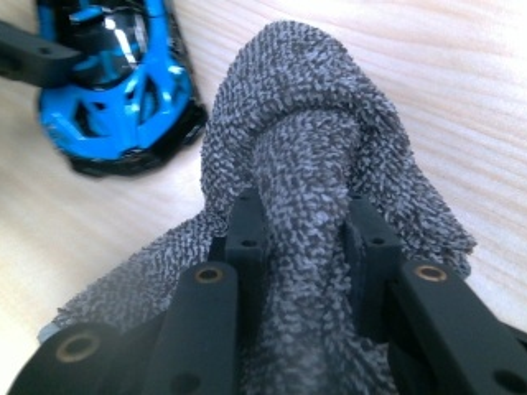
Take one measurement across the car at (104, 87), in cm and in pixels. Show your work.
Real size ≈ 6.4 cm
Opposite edges: (43, 88), (194, 86)
Apparent size = √((194 − 43)² + (88 − 86)²) = 151 px
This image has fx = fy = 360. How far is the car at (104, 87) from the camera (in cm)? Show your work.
Distance = focal length × real size / apparent size = 360 × 6.4 / 151 = 15.3 cm
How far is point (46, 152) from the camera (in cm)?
17.0
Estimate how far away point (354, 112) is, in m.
0.104
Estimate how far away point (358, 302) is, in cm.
7.6
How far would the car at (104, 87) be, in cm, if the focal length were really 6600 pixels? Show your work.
Distance = focal length × real size / apparent size = 6600 × 6.4 / 151 = 279.7 cm
